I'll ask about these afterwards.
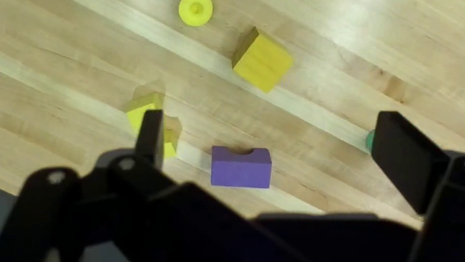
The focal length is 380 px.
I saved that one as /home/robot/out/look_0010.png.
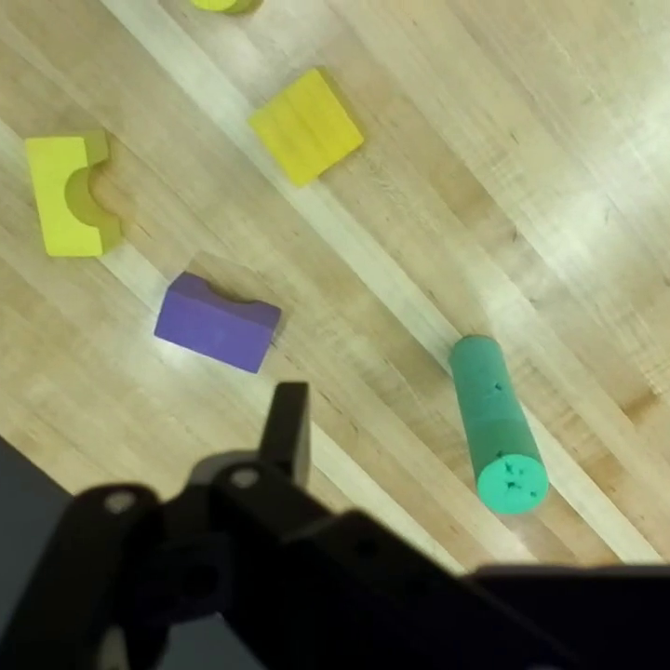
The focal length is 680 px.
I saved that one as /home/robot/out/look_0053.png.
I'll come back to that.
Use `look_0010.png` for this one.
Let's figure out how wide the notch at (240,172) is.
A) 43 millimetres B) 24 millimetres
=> A)
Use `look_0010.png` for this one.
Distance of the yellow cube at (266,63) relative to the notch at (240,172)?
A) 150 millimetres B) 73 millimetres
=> A)
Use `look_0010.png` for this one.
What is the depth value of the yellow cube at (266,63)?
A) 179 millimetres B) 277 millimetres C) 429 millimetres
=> C)
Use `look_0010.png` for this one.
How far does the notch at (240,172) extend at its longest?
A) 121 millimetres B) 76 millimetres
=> B)
